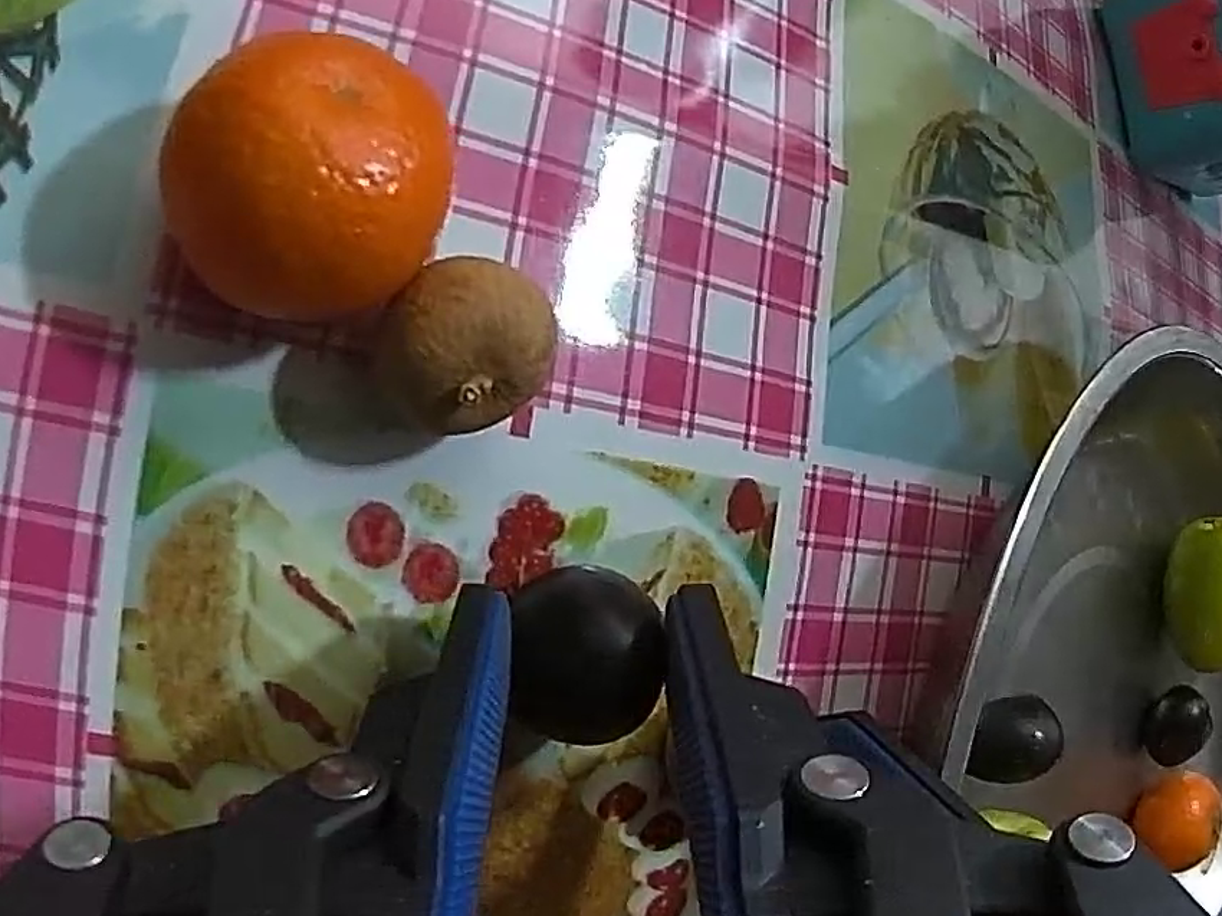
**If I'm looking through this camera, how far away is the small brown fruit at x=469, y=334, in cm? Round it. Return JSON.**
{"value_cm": 11}

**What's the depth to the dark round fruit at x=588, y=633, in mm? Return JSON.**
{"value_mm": 119}

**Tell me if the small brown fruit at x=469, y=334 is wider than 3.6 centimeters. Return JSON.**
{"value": false}

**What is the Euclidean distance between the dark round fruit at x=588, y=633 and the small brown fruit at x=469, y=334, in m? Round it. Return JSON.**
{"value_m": 0.04}

